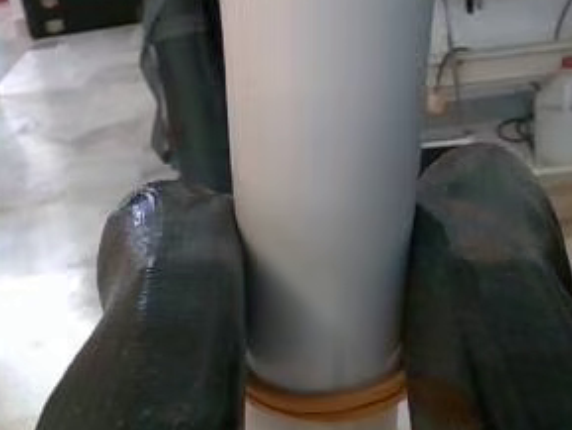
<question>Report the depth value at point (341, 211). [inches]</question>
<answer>around 3.2 in</answer>
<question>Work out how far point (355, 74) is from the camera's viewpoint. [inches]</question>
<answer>around 3.1 in</answer>
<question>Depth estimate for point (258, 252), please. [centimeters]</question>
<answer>around 8.5 cm</answer>
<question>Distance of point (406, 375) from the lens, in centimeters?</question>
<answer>around 9.3 cm</answer>
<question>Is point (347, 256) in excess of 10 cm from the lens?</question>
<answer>no</answer>
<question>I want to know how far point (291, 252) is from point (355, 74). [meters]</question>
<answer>around 0.019 m</answer>
